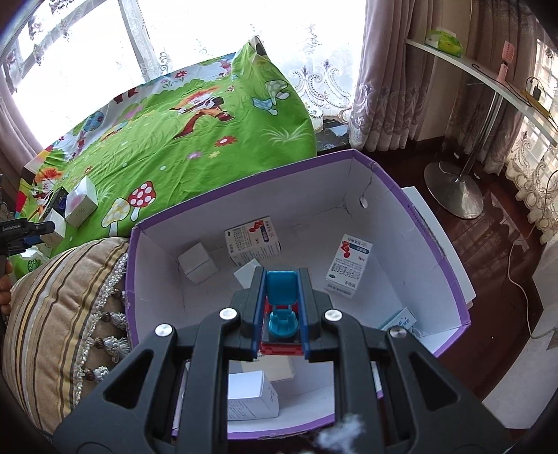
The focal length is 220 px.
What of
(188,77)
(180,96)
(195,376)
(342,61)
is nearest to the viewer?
(195,376)

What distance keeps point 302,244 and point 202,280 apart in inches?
6.17

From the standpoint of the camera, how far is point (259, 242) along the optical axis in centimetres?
27.8

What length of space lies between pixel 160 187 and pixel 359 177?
0.280 m

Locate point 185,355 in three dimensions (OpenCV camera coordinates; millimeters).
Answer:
(-36, 51, 61)

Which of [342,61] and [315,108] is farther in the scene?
[315,108]

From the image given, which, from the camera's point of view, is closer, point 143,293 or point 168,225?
point 143,293

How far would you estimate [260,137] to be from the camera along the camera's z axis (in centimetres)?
29.2

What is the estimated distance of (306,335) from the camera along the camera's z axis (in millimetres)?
71

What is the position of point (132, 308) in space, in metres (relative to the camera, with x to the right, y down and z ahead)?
(-0.156, 0.095, 0.168)

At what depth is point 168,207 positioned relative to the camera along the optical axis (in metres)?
0.244

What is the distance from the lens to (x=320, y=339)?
0.068m

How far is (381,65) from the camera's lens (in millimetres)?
629

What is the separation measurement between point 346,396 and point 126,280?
23.5 centimetres

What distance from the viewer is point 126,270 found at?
7.42 inches

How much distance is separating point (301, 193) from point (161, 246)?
20.9cm

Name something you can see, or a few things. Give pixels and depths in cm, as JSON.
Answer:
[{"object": "small white cube box", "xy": [198, 267], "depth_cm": 26.6}, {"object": "pale blue packet", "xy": [401, 319], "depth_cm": 20.5}, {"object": "open purple storage box", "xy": [411, 206], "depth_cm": 19.7}]

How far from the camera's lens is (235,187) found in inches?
9.59
